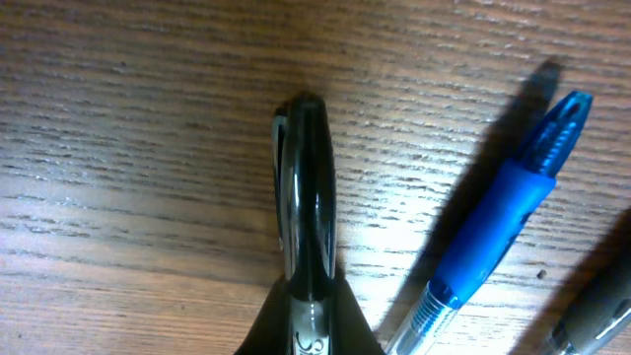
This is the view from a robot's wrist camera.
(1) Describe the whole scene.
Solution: A brown wood-grain surface is seen from close above, with a glossy black pen-like object in the middle and dark gripper tips at the bottom edge. To the right lies a blue pen with a clear section, and a dark pen-like object is partly cut off at the right edge. Shadows fall beside the objects on the right.
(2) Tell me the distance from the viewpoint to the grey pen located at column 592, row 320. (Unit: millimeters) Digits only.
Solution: 93
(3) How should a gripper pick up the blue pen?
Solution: Grip gently across its barrel.
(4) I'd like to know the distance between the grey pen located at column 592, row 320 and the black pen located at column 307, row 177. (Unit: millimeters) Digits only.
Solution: 97
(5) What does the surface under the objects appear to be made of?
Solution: It appears to be made of wood, with visible grain lines.
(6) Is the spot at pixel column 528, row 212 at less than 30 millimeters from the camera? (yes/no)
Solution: no
